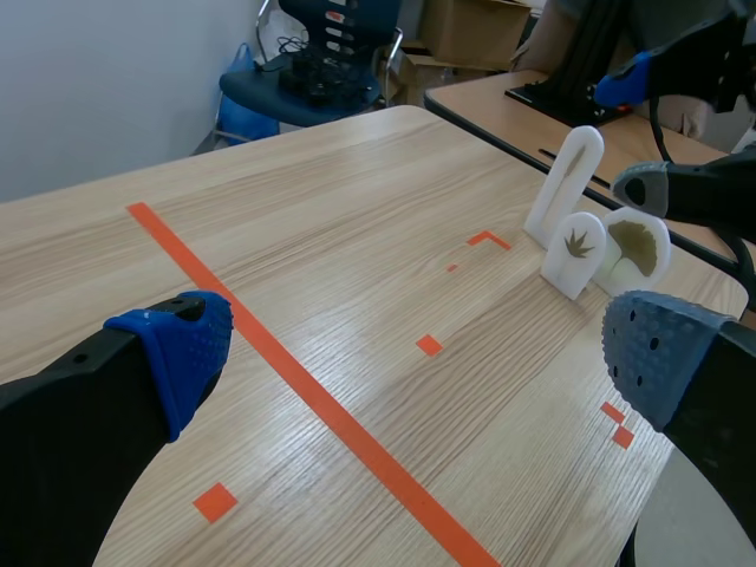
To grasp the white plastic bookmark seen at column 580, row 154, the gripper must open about 44 mm.
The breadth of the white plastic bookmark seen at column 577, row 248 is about 56 mm.
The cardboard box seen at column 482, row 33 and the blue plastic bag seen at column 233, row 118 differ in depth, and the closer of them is the blue plastic bag.
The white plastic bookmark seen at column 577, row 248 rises 82 mm from the table.
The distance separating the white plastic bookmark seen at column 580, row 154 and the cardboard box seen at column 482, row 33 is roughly 1732 mm.
